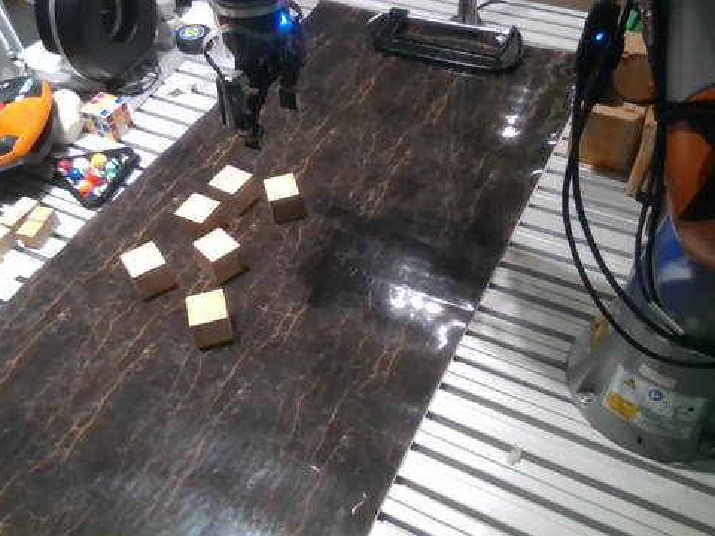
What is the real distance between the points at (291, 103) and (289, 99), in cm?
0.6
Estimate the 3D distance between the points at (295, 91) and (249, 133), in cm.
9.8
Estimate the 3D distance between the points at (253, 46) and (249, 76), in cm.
3.5
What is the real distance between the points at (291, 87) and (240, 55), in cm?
11.7
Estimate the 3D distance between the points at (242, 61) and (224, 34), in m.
0.033
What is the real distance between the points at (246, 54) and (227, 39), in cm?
2.7
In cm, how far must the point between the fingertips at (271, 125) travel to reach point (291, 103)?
4.4
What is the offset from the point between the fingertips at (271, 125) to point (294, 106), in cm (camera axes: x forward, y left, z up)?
2.1, -2.5, 2.9
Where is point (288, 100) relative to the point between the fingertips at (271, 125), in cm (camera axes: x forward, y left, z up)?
1.9, -1.8, 3.6
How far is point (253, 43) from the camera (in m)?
0.718
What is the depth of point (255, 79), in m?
0.755
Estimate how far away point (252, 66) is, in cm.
74.2
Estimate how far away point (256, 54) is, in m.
0.727
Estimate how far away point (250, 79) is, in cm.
74.9
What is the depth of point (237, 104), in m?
0.738
